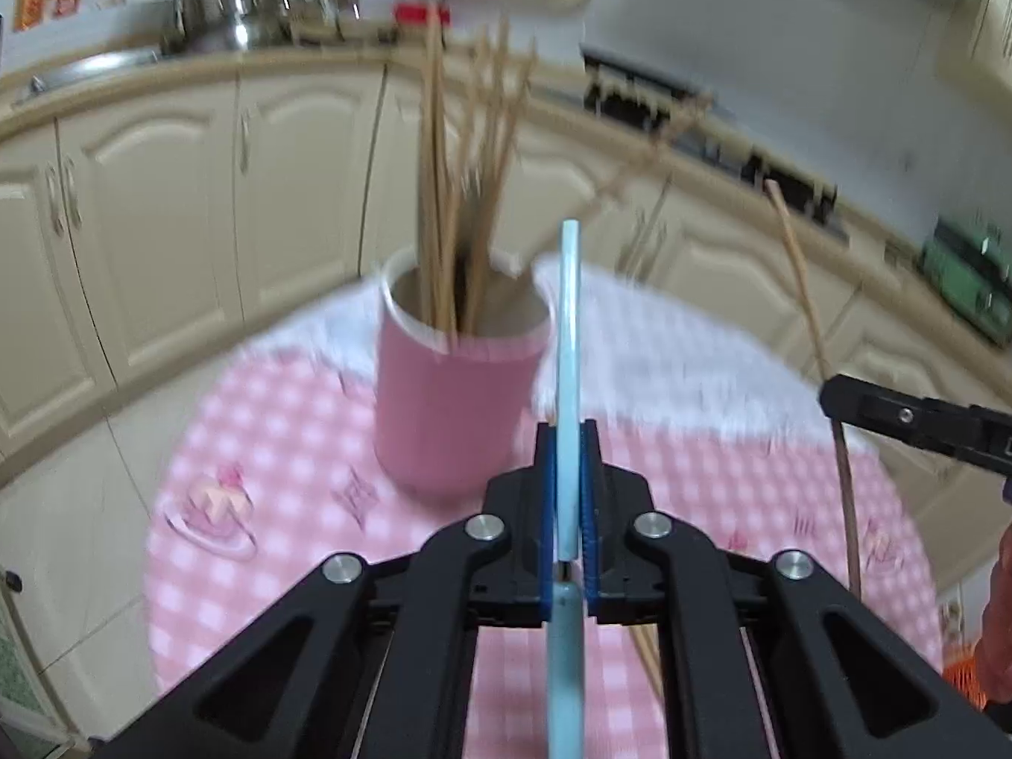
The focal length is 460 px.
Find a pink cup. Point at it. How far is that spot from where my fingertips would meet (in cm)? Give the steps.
Where the fingertips would meet: at (561, 440), depth ~ 13.1 cm
Pink cup: at (451, 402), depth ~ 18.8 cm
Forward = object depth - fingertip depth = 18.8 - 13.1 = 5.7 cm
Right of the fingertips ~ -4.6 cm
Down from the fingertips ~ -0.1 cm
Total distance = sqrt(forward**2 + right**2 + down**2) = sqrt(5.7**2 + (-4.6)**2 + (-0.1)**2) = 7.3 cm
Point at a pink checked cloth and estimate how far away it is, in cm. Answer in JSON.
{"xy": [273, 482], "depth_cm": 19.9}
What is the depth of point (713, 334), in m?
0.460
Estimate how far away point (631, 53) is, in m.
1.257
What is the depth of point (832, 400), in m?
0.162
